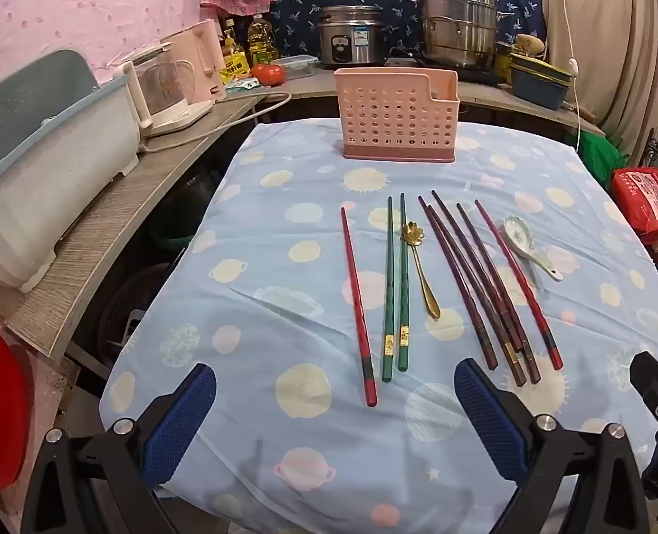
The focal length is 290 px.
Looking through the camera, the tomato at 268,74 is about 76.4 centimeters away.
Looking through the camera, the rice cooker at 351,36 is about 77.0 centimeters away.
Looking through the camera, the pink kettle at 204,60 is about 55.5 centimeters away.
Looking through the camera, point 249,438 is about 19.2 centimeters away.
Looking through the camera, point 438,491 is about 14.9 centimeters away.
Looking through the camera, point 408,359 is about 22.4 centimeters away.
